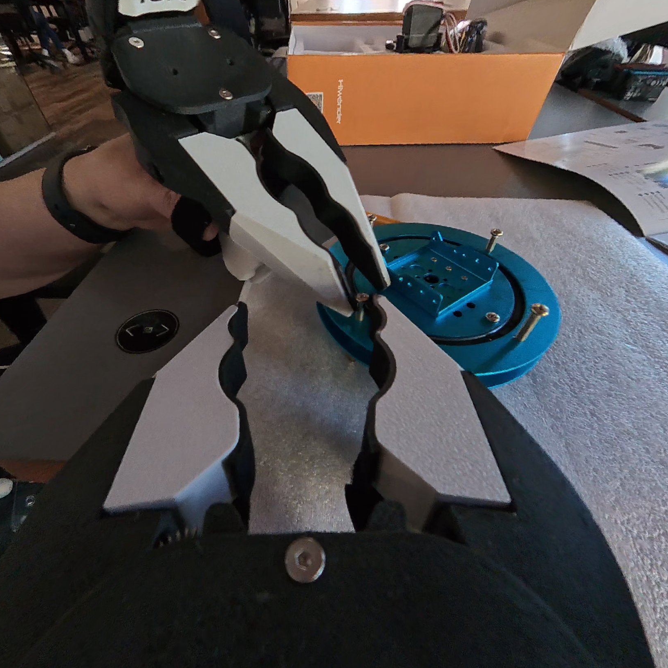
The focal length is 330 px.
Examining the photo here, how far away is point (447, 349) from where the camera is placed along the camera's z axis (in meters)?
0.145

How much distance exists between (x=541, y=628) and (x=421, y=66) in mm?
438

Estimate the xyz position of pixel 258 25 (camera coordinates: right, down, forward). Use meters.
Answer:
(-0.672, -2.674, 2.767)

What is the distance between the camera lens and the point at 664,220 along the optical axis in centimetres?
28.1

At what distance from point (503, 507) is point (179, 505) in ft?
0.198

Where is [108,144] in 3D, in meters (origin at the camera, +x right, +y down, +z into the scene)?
(-0.139, -0.116, 0.189)

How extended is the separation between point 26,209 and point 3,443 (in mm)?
174

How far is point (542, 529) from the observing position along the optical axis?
2.40 inches

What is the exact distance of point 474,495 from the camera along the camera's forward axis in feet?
0.214

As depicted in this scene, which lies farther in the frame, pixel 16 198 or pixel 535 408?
pixel 16 198

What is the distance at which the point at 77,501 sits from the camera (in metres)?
0.059

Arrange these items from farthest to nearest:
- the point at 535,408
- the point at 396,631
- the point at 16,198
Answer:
the point at 16,198
the point at 535,408
the point at 396,631

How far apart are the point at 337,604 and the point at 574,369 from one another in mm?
177

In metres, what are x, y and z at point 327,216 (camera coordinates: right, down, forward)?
(-0.004, -0.058, 0.162)

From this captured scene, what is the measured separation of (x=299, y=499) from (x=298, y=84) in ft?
1.288

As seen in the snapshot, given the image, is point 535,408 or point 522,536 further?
point 535,408

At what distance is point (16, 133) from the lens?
222.0 cm

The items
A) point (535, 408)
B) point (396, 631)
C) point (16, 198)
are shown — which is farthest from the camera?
point (16, 198)

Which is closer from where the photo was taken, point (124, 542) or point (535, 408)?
point (124, 542)

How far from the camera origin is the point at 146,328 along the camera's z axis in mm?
185

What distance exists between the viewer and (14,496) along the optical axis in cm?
21.2

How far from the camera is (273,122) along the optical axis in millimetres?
162

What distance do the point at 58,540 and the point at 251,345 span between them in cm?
12.6
